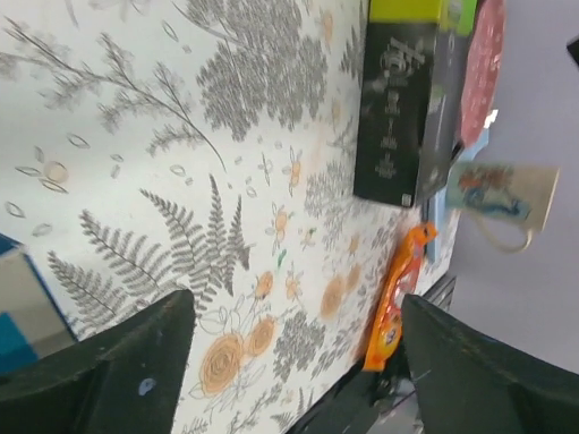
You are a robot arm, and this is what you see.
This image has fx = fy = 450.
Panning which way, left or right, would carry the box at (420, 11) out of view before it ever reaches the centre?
Left.
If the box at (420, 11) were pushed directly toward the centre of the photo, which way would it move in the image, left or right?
Left.
